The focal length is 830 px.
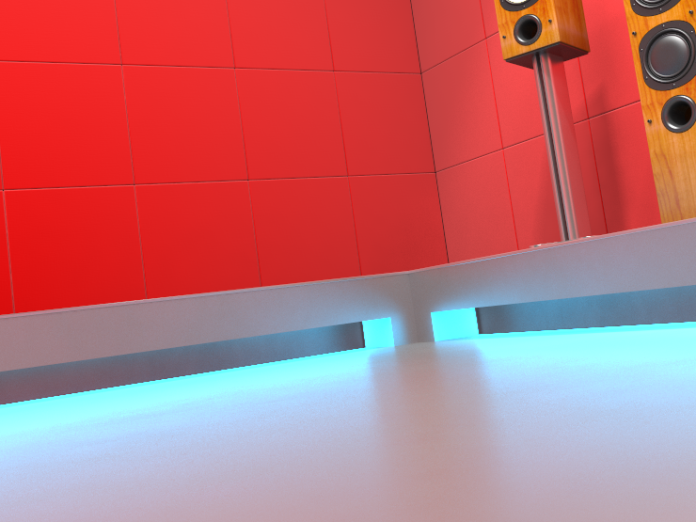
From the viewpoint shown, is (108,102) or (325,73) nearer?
(108,102)

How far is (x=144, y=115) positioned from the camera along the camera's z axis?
11.1 ft

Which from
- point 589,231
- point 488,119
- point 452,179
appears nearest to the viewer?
point 589,231

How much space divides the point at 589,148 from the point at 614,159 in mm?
131

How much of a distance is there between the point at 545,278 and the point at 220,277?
1.53 m

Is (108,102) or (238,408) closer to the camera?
(238,408)

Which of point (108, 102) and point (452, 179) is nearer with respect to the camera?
point (108, 102)

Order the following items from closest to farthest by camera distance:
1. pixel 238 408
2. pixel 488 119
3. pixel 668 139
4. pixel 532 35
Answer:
pixel 238 408, pixel 668 139, pixel 532 35, pixel 488 119

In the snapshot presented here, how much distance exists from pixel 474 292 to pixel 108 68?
176 cm

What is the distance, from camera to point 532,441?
2.67ft

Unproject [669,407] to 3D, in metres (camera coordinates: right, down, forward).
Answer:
(0.34, 0.16, 0.91)

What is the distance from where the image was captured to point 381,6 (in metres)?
4.04

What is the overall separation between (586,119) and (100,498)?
2804 millimetres

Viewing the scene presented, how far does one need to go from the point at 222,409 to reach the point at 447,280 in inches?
55.7

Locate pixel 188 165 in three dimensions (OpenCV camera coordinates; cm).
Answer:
(-66, -40, 344)

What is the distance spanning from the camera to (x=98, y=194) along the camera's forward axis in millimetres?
3240

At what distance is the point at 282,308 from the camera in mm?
2702

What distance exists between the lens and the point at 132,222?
3.30 m

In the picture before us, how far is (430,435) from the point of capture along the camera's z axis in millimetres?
920

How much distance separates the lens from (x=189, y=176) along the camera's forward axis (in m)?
3.44

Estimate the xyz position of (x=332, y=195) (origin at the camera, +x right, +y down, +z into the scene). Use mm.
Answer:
(-71, -299, 3773)

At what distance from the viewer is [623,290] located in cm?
215

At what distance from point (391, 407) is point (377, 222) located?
2698 mm
